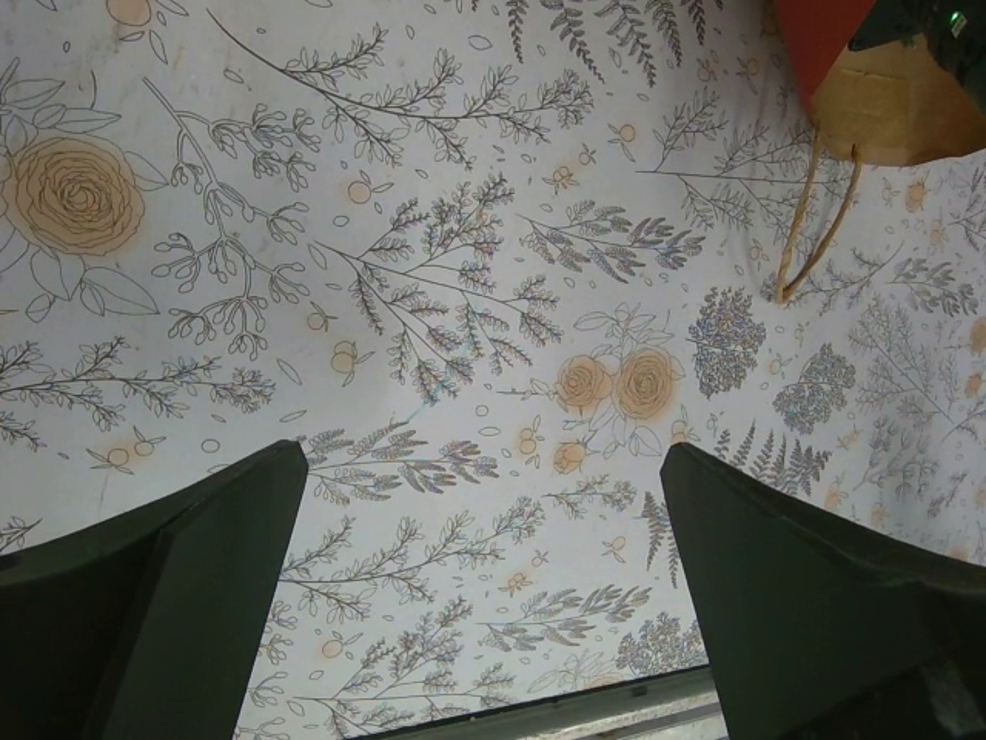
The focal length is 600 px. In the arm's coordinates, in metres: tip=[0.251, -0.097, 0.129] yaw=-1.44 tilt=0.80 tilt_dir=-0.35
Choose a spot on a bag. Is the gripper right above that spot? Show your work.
Bag: pixel (885, 107)
Where the gripper would land: (364, 375)
Error right in the picture ≈ 0.306 m
Error up in the picture ≈ 0.137 m
Picture right, in the arm's axes = (cos(yaw), sin(yaw)) = (cos(-1.44), sin(-1.44)) = (0.130, -0.991)
Picture up, in the arm's axes = (-sin(yaw), cos(yaw)) = (0.991, 0.130)
Move = error right · picture right + error up · picture up = 0.306 · (0.130, -0.991) + 0.137 · (0.991, 0.130) = (0.176, -0.285) m
Goal = tip + move = (0.251, -0.097) + (0.176, -0.285) = (0.427, -0.382) m
Distance to move = √(0.176² + (-0.285)²) = 0.335 m
Lined up (within 0.02 m)? 0.335 ≥ 0.02, so no
